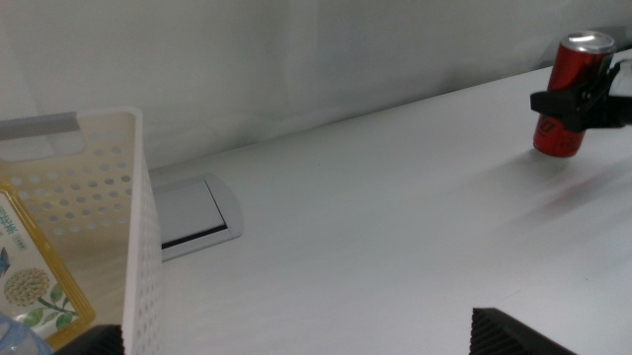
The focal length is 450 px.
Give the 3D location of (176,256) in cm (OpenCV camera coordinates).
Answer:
(-14.1, 7.5, 43.7)

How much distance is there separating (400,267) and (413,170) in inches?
5.68

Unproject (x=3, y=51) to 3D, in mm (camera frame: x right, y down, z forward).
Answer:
(-284, -115, 399)

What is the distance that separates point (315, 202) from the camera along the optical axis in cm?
48.4

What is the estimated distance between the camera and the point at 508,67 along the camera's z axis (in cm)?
73.9

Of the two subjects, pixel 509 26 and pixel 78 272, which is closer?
pixel 78 272

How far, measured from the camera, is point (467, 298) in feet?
1.27

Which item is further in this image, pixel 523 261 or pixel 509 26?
pixel 509 26

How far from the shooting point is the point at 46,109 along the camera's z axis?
1.462 ft

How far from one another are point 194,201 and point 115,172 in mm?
97

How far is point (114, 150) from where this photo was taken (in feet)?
1.34

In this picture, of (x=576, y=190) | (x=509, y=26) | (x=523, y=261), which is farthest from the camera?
(x=509, y=26)

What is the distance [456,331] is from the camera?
1.199 ft

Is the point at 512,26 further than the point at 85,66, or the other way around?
the point at 512,26

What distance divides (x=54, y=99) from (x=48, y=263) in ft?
0.63

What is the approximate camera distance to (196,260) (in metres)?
0.43

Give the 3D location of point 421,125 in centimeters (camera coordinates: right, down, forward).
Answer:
(13.3, -7.2, 58.9)

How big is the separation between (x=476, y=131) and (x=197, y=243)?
368mm

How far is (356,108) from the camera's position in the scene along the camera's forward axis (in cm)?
63.3

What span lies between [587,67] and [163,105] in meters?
0.45

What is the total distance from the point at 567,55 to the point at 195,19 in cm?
39.3

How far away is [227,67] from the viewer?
50.8 cm

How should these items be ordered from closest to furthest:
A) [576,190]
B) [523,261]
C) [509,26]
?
[523,261] < [576,190] < [509,26]
